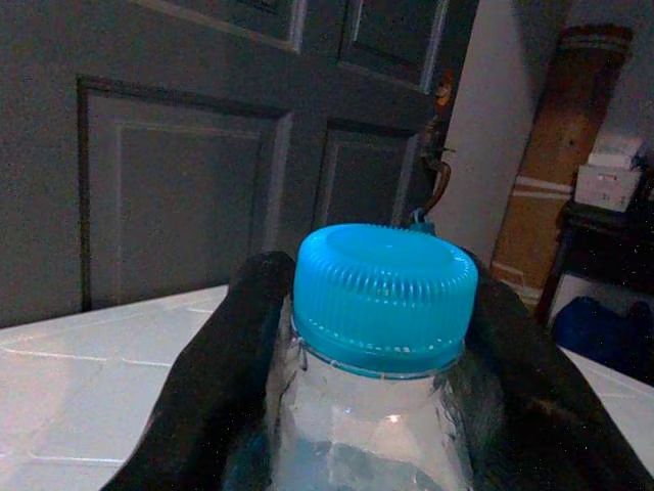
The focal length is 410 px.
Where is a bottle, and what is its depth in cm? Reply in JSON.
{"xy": [369, 419], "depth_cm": 6.7}
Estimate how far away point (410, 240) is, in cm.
7.6
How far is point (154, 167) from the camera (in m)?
0.449
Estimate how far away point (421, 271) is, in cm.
6.3
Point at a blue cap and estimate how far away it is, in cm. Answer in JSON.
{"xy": [384, 296], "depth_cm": 6.0}
